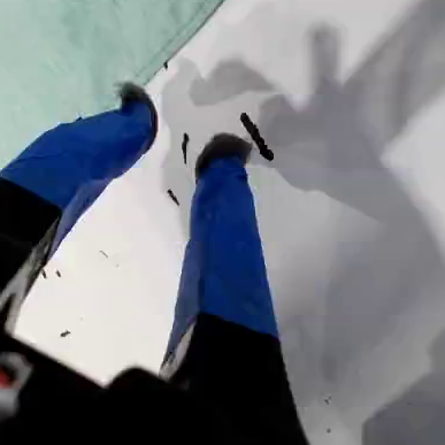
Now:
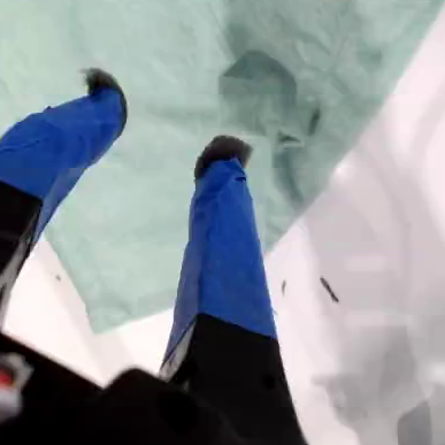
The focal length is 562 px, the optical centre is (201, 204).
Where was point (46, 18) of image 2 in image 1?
out of view
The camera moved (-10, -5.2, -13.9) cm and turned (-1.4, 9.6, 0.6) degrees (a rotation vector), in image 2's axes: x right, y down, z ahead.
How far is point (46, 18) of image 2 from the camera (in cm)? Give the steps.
In image 1: out of view, so can't triangulate
Depth ≈ 35.0 cm
